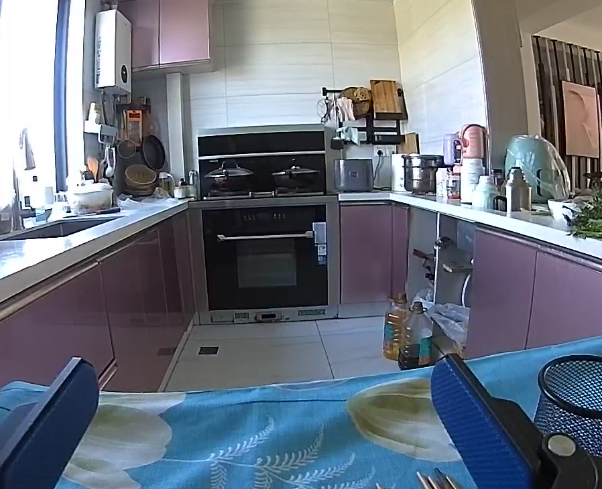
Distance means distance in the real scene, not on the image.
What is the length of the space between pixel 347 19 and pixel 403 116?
85.1 centimetres

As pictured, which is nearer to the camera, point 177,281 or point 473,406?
point 473,406

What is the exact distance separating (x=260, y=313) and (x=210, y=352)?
0.496m

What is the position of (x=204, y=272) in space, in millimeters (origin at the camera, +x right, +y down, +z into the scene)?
(-581, 168, 2442)

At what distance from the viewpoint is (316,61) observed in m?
2.814

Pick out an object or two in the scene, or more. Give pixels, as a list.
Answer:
- mesh cup (590, 407)

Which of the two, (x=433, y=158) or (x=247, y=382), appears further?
(x=433, y=158)

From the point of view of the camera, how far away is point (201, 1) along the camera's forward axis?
2.410 meters

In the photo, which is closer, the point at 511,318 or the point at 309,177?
the point at 511,318

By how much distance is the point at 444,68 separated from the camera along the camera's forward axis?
7.095 ft

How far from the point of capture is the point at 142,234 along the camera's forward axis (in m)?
1.516

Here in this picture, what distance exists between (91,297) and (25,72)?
4.719 ft

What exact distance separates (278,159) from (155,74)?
3.556 ft

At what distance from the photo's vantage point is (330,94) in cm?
283.5

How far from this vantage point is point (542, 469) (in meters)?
0.064

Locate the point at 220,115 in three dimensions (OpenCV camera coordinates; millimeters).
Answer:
(-561, -923, 2812)

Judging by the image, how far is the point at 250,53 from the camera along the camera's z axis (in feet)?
9.052

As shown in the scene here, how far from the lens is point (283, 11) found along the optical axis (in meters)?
2.725
